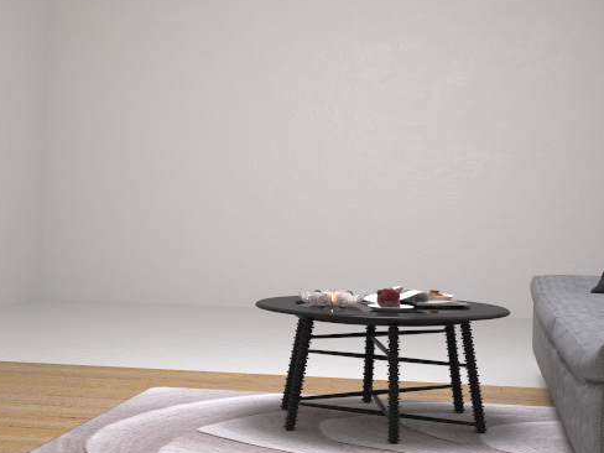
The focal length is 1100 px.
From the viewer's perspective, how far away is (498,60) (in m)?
8.72

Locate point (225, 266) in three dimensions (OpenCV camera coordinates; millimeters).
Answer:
(-627, 329, 9081)

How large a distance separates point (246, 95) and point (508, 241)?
244cm

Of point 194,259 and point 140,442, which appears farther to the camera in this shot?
point 194,259

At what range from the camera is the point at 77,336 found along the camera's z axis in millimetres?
6718

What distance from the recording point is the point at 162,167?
9.16m

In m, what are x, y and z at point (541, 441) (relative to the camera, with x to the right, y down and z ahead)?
(0.83, 0.74, 3.81)

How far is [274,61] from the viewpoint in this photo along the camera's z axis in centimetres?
900

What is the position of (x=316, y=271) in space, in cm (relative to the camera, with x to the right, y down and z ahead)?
(12, 37, 896)

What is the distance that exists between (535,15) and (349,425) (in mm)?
5506

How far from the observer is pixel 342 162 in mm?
8924

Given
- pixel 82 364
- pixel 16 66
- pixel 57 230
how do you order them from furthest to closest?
pixel 57 230 > pixel 16 66 > pixel 82 364

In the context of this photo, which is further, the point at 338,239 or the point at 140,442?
the point at 338,239

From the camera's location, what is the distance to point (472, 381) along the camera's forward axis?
3.93 metres

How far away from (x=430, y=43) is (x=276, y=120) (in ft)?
4.59

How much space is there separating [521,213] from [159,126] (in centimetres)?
307

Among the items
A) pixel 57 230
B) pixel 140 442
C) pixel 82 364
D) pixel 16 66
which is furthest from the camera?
pixel 57 230

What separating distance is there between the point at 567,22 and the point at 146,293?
4.08m

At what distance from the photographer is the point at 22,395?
452 cm

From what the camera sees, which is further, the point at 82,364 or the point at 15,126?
the point at 15,126

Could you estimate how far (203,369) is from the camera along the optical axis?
546 centimetres

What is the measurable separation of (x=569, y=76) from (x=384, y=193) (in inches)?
68.8

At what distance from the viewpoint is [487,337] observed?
726cm
